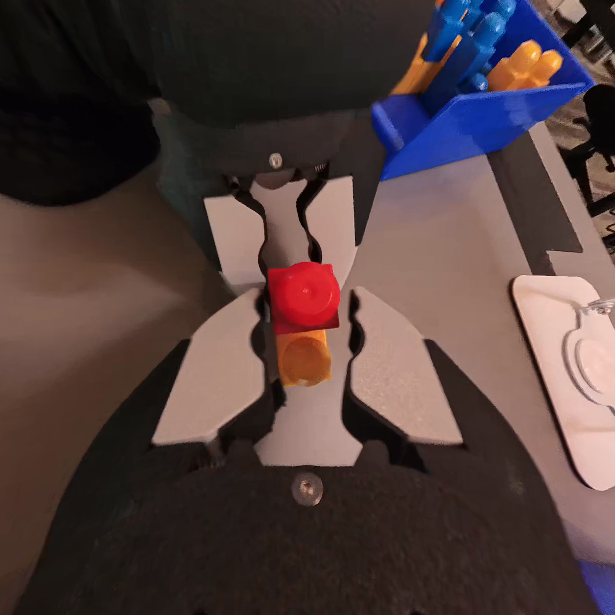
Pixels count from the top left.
Q: Does the camera see the spot at <274, 435> at a greater distance than the spot at <491, 236>?
A: No
Q: Compute the depth of the spot at <408, 394> in camera coordinates.
A: 72 mm
Q: Which is at a greater distance from the camera, the spot at <0, 498> or the spot at <500, 202>?
A: The spot at <500, 202>
Q: Please tell me the depth of the spot at <468, 381> as seen from the camera.
A: 77 mm
Q: Any idea how far the spot at <274, 435> is from the spot at <491, 236>?
A: 342 mm
Q: The spot at <238, 427>: less than 200 mm from camera?
A: Yes
Q: Can you estimate how far the spot at <468, 381> is from the spot at <408, 394>?
A: 20 mm
Q: Length of the straight line joining the spot at <0, 498> and the spot at <500, 202>?
A: 534 mm
